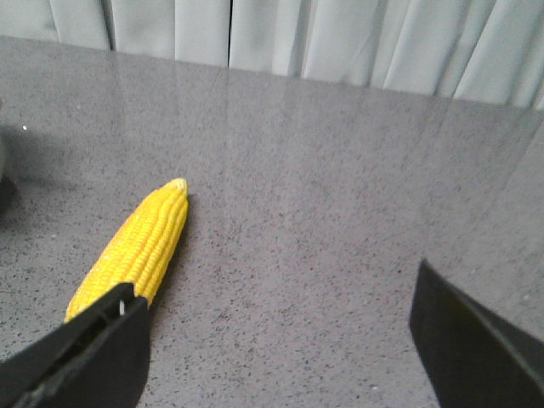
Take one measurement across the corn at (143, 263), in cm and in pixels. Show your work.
Actual size ≈ 5.0 cm
Opposite edges: (110, 241), (162, 277)
Apparent size = sqrt((162 - 110)^2 + (277 - 241)^2) = 63 px
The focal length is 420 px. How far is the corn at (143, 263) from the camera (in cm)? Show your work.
Depth = focal length * actual size / apparent size = 420 * 5.0 / 63 = 33.3 cm
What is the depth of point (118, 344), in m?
0.097
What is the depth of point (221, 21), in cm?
67.2
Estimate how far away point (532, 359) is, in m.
0.072
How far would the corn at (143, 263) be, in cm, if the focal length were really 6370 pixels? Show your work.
Depth = focal length * actual size / apparent size = 6370 * 5.0 / 63 = 505.6 cm
